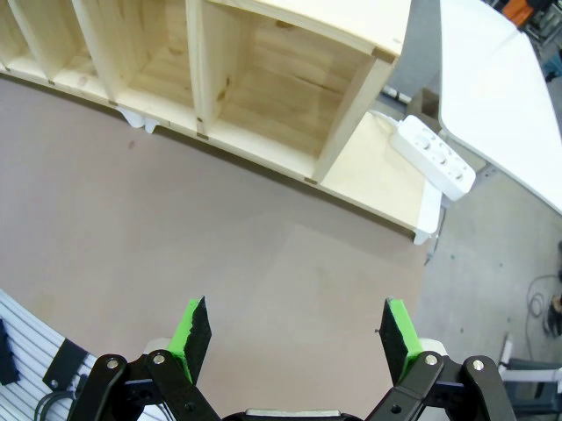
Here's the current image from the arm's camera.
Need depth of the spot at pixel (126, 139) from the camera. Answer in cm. 53.9 cm
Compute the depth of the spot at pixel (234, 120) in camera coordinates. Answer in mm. 506 mm
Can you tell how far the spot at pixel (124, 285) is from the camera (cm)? 45.5 cm
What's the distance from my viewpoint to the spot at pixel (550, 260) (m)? 1.790 m
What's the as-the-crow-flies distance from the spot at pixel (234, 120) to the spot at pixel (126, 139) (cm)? 21.7 cm
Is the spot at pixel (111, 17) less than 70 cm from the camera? yes
